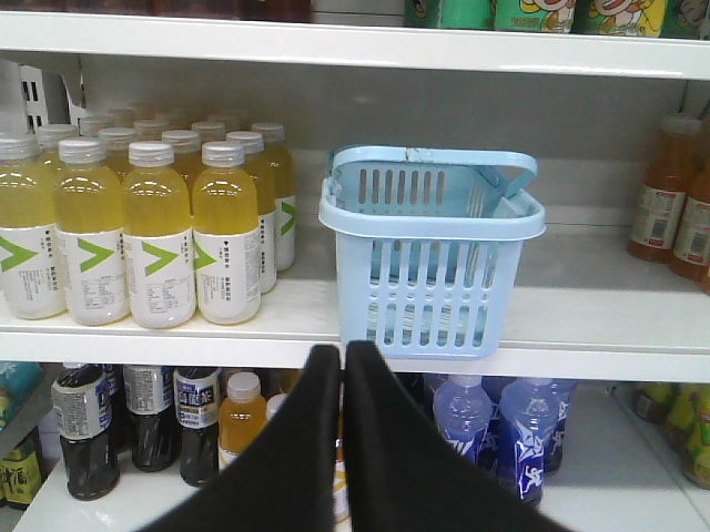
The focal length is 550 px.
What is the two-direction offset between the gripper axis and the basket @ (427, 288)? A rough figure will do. 3 inches to the right / 6 inches down
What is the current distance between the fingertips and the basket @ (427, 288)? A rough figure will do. 15 inches
